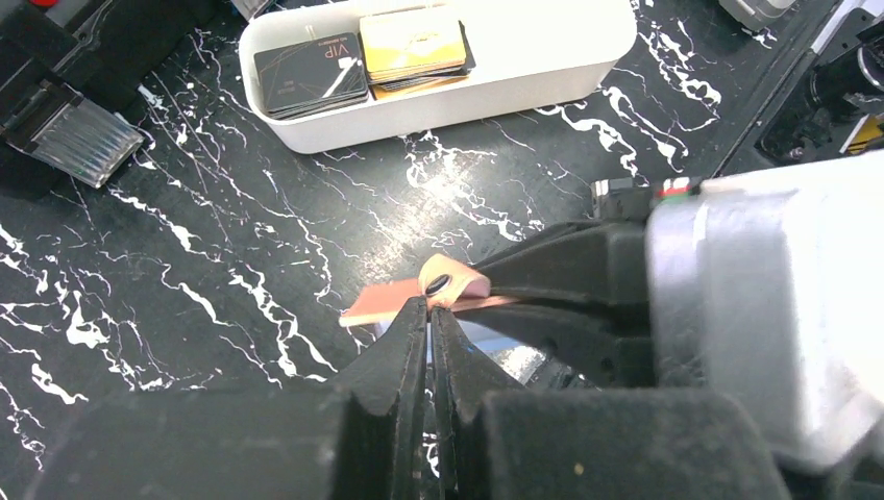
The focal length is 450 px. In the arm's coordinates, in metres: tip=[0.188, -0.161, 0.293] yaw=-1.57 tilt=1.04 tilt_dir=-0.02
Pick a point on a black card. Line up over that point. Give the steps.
Black card: at (311, 73)
Spot straight below the gripper: (418, 321)
Error right in the picture ~ -0.094 m
Error up in the picture ~ 0.207 m
Picture right, in the arm's axes = (cos(yaw), sin(yaw)) = (cos(-1.57), sin(-1.57)) = (0.001, -1.000)
Picture up, in the arm's axes = (-sin(yaw), cos(yaw)) = (1.000, 0.001)
Move = error right * picture right + error up * picture up = -0.094 * (0.001, -1.000) + 0.207 * (1.000, 0.001) = (0.207, 0.094) m
Target = tip + move = (0.188, -0.161) + (0.207, 0.094) = (0.395, -0.067) m
Distance to move = sqrt(0.207**2 + 0.094**2) = 0.227 m
Lined up before moving (within 0.02 m)? 0.227 >= 0.02, so no
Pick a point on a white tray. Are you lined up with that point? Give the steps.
White tray: at (547, 46)
Spot straight below the gripper: (418, 321)
Error right in the picture ~ 0.129 m
Error up in the picture ~ 0.277 m
Picture right, in the arm's axes = (cos(yaw), sin(yaw)) = (cos(-1.57), sin(-1.57)) = (0.001, -1.000)
Picture up, in the arm's axes = (-sin(yaw), cos(yaw)) = (1.000, 0.001)
Move = error right * picture right + error up * picture up = 0.129 * (0.001, -1.000) + 0.277 * (1.000, 0.001) = (0.277, -0.129) m
Target = tip + move = (0.188, -0.161) + (0.277, -0.129) = (0.465, -0.290) m
Distance to move = sqrt(0.277**2 + (-0.129)**2) = 0.306 m
Lined up (within 0.02 m)? 0.306 >= 0.02, so no
